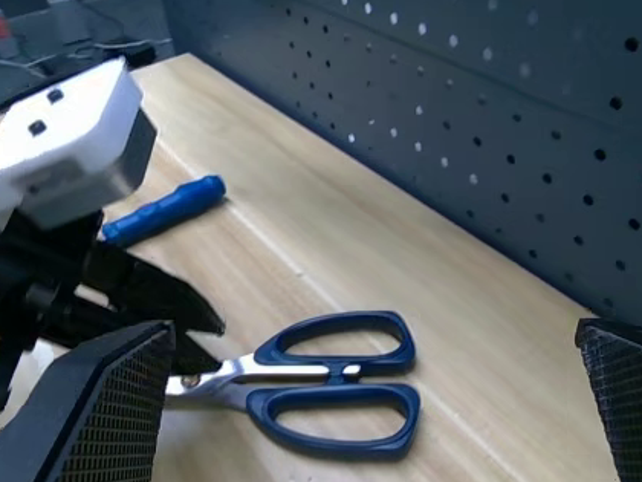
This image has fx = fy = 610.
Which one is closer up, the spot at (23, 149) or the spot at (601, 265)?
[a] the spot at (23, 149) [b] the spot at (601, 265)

a

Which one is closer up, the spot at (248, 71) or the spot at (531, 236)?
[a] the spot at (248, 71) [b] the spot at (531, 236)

b

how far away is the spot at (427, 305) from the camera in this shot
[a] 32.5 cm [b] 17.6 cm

a

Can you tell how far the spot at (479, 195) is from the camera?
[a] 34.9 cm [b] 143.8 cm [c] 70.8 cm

a

